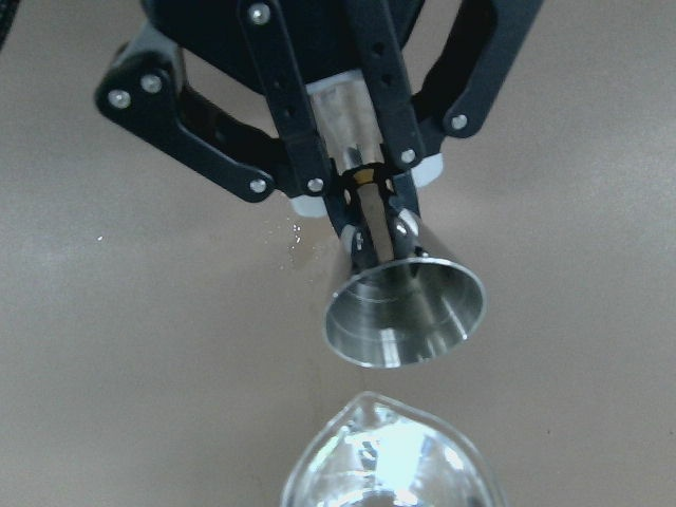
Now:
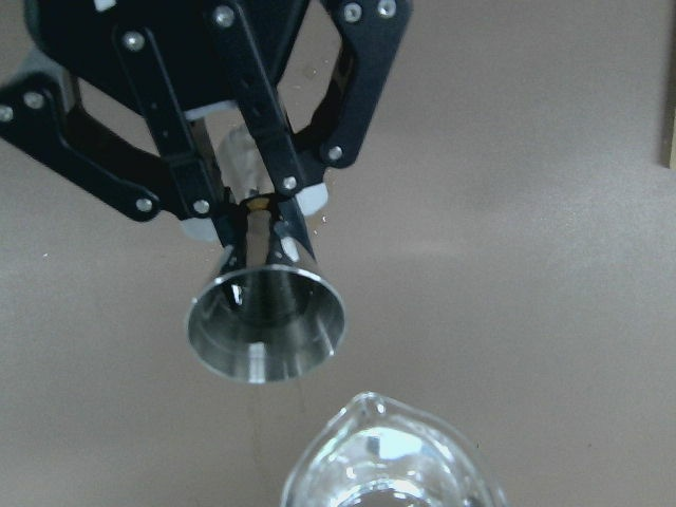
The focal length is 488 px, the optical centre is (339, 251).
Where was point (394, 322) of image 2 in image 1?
hidden
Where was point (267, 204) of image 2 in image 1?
moved
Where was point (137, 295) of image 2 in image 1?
[195, 277]
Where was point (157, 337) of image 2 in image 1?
[216, 319]
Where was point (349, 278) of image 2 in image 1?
hidden
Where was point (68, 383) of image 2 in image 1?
[128, 365]
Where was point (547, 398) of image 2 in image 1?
[628, 385]
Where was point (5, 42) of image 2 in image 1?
[49, 11]
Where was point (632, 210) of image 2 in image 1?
out of view
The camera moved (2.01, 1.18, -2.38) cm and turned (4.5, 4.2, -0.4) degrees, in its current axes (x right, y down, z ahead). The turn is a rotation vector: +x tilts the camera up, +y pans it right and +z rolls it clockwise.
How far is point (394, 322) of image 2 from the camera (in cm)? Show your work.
In image 1: hidden, so can't triangulate
Depth ≈ 36.6 cm
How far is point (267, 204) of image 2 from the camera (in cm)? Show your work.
In image 1: it moved, so can't triangulate
Depth ≈ 16.5 cm
